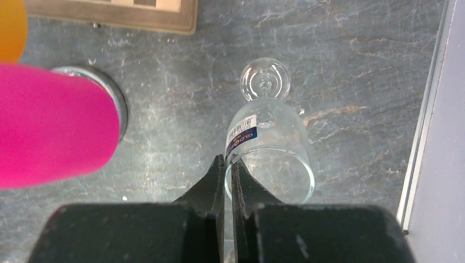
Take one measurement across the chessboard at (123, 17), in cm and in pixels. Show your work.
Physical size ≈ 21.5 cm
Endpoints: (46, 17), (196, 17)
Apparent size = 196 − 46 = 150 px
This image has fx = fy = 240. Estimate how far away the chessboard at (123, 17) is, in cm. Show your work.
Depth = focal length × physical size / apparent size = 240 × 21.5 / 150 = 34.4 cm
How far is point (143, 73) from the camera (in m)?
0.360
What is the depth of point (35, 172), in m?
0.140
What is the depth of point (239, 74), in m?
0.359
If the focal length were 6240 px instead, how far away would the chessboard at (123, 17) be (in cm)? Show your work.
Depth = focal length × physical size / apparent size = 6240 × 21.5 / 150 = 894.4 cm
